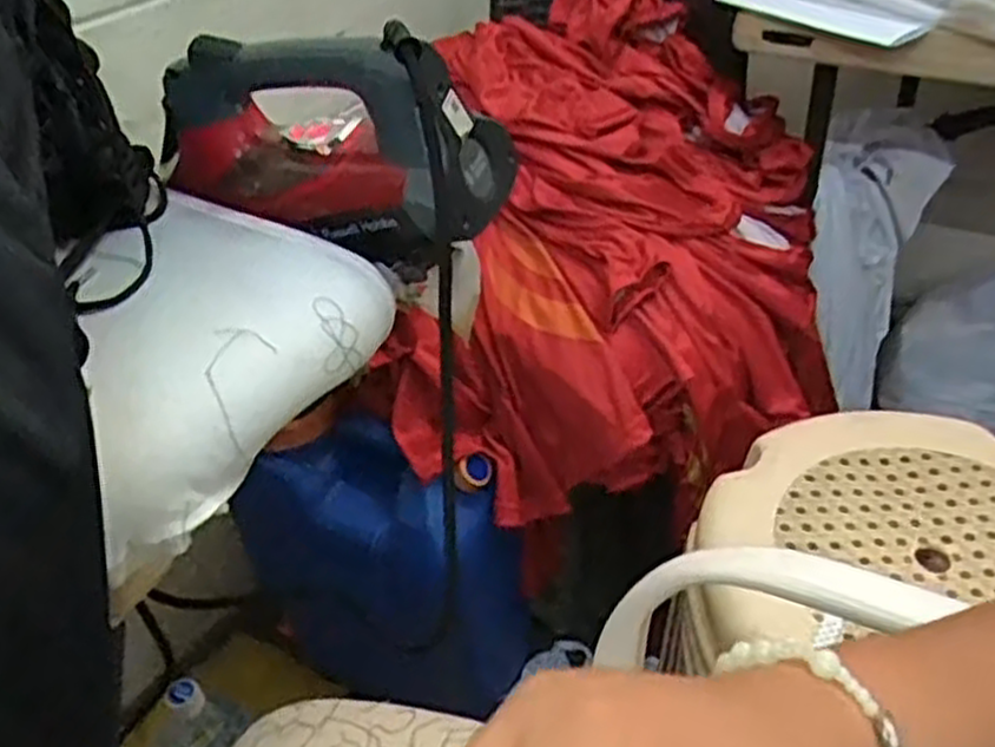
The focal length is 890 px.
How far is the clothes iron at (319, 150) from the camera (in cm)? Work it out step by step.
Edges: (161, 150), (518, 161)
True size across the line of sight ~ 25.0 cm
Apparent size = sqrt((518 - 161)**2 + (161 - 150)**2) = 357 px
Distance = focal length * true size / apparent size = 890 * 25.0 / 357 = 62.3 cm
